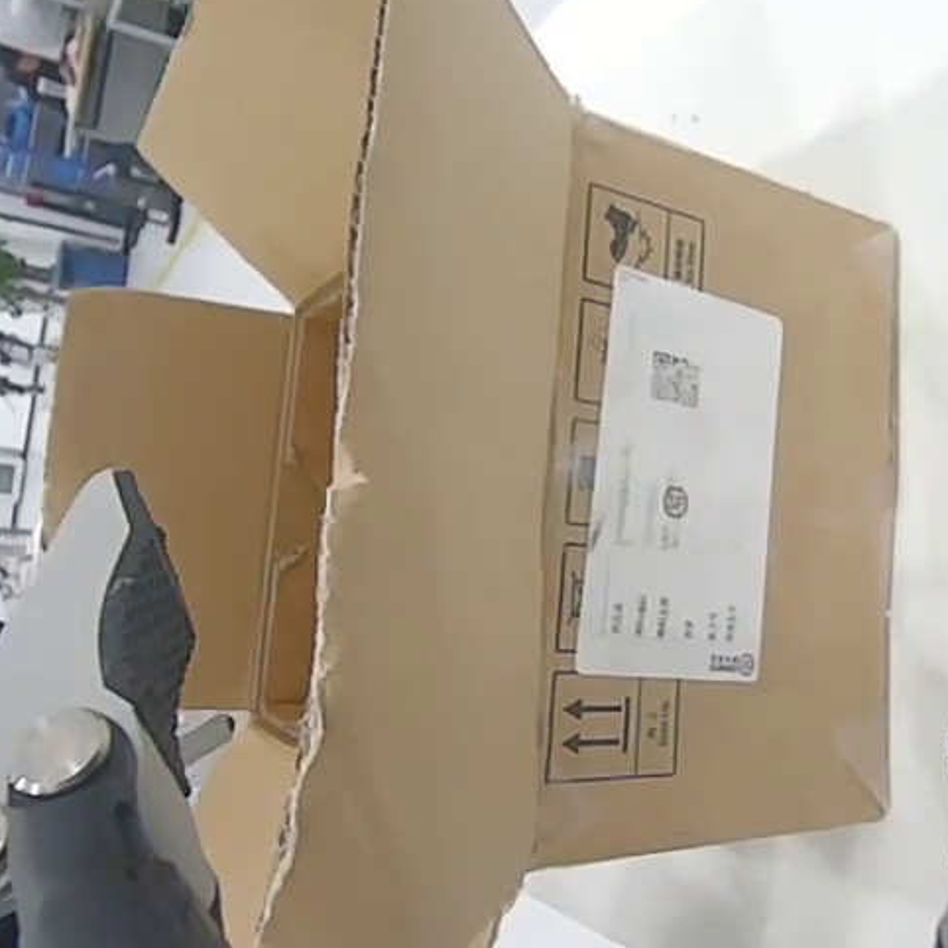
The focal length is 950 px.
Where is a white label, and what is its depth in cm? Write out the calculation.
Location: (689, 408)
Edge pixels: (665, 678), (703, 294)
Size in the image = sqrt((703 - 665)^2 + (678 - 294)^2) = 386 px
True size: about 12.6 cm
Depth = focal length * true size / size in the image = 950 * 12.6 / 386 = 31.0 cm
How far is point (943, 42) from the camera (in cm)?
37.2
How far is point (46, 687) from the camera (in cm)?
9.1
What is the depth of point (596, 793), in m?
0.281
